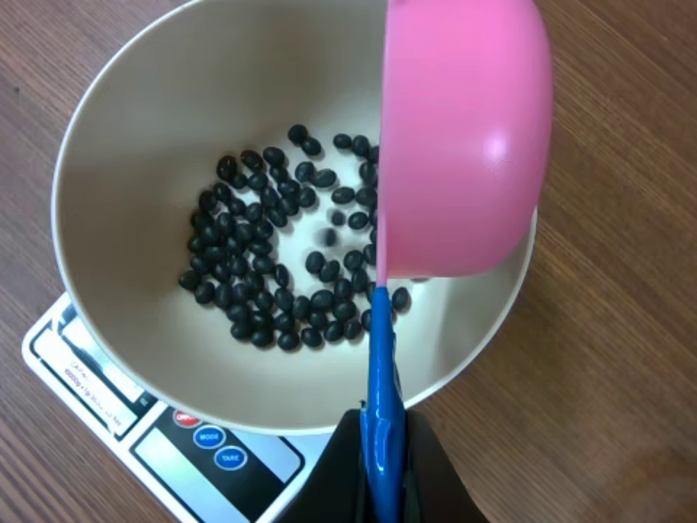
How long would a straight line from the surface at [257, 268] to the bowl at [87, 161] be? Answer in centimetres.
Best guess: 7.9 centimetres.
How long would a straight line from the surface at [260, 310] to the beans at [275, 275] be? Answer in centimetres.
Best guess: 1.7 centimetres.
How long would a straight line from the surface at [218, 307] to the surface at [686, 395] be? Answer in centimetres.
Best guess: 25.0 centimetres.
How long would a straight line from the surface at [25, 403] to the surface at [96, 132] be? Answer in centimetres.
Best guess: 16.1 centimetres.
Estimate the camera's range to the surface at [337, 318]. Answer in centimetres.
21.6 centimetres or so.
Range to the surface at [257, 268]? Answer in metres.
Close to 0.221 metres.
